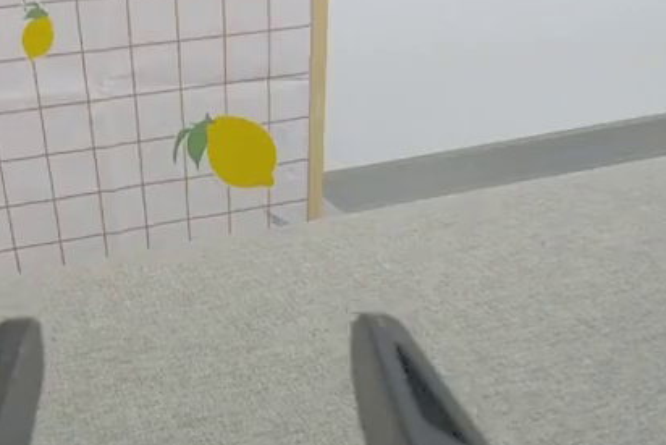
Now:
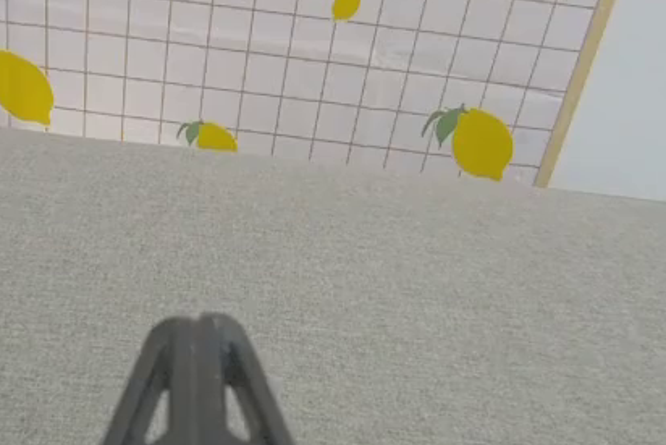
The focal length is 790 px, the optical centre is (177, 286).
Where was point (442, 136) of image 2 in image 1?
[196, 156]
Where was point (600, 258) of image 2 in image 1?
[448, 338]
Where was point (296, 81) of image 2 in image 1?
[11, 140]
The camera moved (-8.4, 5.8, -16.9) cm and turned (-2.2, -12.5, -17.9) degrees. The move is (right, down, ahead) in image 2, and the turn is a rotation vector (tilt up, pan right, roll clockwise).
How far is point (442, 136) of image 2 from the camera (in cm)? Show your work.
Same point in image 1: (196, 156)
Lens distortion: small
Corrected for the turn = (196, 156) rotated by (2.2, 12.5, 17.9) degrees = (416, 160)
Parallax in x = 416 - 442 = -26 px
Pixels from centre = 416 - 177 = 239 px
Depth = (focal length · move right - pixels from centre · move ahead) / parallax = (790 · (-8.4) - 239 · (-16.9)) / (-26) = (-6636 - (-4039.1)) / (-26) = -2596.9 / (-26) = 99.9 cm
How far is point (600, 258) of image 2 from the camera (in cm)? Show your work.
Same point in image 1: (448, 338)
Lens distortion: small
Corrected for the turn = (448, 338) rotated by (2.2, 12.5, 17.9) degrees = (626, 429)
Parallax in y = 429 - 258 = 171 px
Pixels from centre = 429 - 286 = 143 px
Depth = (focal length · move down - pixels from centre · move ahead) / parallax = (790 · 5.8 - 143 · (-16.9)) / 171 = (4582 - (-2416.7)) / 171 = 6998.7 / 171 = 40.9 cm
